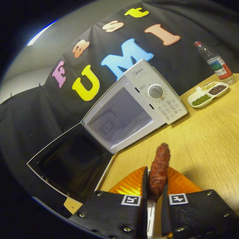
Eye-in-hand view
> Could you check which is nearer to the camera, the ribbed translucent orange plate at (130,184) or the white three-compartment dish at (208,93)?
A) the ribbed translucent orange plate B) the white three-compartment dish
A
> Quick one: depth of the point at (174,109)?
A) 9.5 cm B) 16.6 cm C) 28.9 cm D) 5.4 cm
C
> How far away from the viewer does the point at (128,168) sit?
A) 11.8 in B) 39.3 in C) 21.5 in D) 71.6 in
A
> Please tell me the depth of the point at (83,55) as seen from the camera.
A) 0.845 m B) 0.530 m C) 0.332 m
A
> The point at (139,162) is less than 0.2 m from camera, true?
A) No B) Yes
A
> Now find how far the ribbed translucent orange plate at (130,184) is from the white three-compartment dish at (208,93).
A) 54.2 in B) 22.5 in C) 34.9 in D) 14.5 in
D
